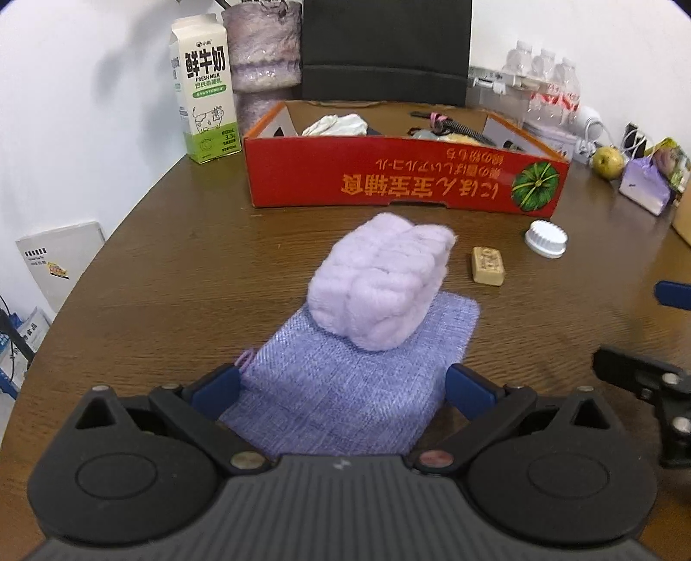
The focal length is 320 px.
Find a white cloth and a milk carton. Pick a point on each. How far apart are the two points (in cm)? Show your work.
White cloth: at (375, 287), depth ≈ 14.5 cm
Milk carton: at (200, 61), depth ≈ 32.4 cm
Difference across the image ≈ 36.9 cm
Depth difference = 32.4 - 14.5 = 17.9 cm
Total distance = √(difference across the image² + depth difference²) = √(36.9² + 17.9²) = 41.0 cm
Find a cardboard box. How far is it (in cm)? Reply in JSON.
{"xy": [293, 170], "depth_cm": 27.0}
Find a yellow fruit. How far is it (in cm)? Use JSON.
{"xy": [603, 164], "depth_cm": 43.4}
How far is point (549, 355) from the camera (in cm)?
16.6
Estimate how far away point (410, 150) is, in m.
0.257
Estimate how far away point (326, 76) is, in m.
0.401
